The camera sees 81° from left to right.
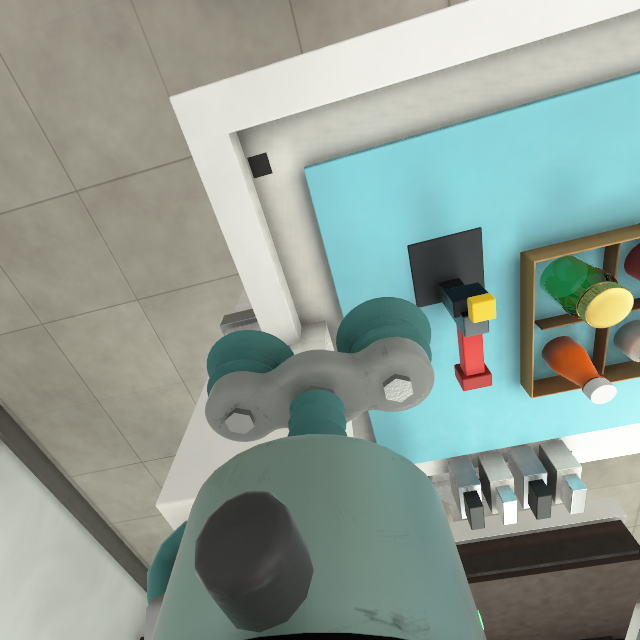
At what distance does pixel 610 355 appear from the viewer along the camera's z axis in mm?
605

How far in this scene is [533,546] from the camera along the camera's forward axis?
1407mm

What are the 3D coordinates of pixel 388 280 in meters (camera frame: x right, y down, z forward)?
(0.098, -0.057, 0.537)

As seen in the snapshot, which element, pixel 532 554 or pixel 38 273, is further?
pixel 38 273

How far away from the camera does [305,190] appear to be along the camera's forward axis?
503mm

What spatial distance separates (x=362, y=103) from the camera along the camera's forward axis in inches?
17.87

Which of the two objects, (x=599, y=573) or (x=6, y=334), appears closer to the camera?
(x=599, y=573)

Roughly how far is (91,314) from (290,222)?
142.7 cm

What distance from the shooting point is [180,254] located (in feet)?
4.83

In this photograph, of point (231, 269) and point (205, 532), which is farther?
point (231, 269)

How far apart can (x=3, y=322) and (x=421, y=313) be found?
6.694 ft

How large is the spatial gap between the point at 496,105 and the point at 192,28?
3.570 ft

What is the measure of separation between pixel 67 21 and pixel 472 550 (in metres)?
2.25

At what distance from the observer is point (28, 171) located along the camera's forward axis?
1318mm

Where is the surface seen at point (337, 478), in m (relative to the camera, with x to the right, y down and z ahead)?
(0.003, 0.025, 0.059)

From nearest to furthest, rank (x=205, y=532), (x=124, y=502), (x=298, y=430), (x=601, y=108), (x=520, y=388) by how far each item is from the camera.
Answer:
(x=205, y=532) < (x=298, y=430) < (x=601, y=108) < (x=520, y=388) < (x=124, y=502)

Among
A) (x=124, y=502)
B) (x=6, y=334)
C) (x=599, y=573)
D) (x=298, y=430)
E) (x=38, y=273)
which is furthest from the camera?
(x=124, y=502)

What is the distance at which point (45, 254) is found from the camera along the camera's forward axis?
1.47m

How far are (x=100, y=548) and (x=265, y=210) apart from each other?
2.63m

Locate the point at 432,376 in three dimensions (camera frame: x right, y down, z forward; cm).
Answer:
(3.2, 1.6, 10.8)

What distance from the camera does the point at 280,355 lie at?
0.426 ft

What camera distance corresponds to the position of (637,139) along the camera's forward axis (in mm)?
450

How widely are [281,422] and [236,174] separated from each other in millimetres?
398
